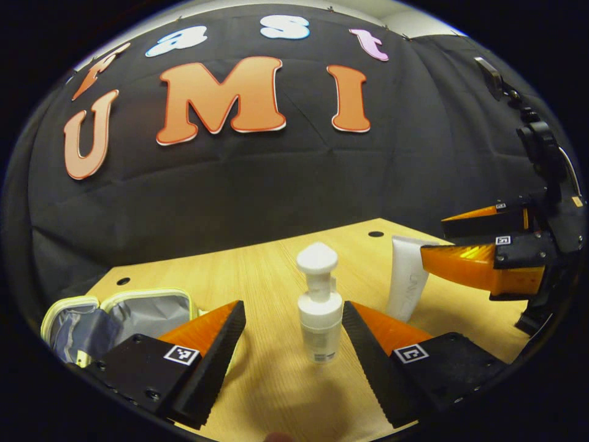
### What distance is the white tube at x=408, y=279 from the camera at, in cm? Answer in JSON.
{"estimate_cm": 20.8}

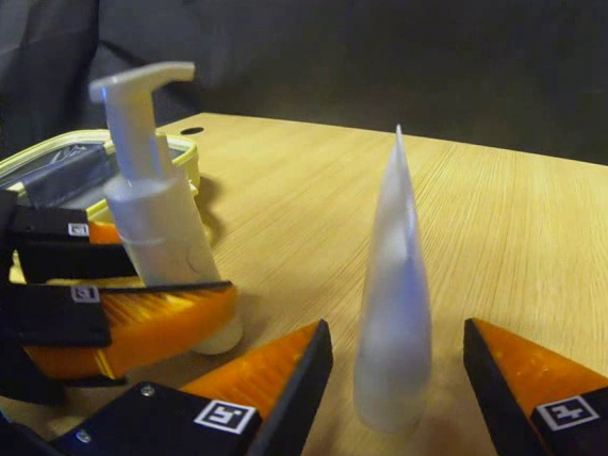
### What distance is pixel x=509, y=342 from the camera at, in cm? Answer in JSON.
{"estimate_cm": 11.8}

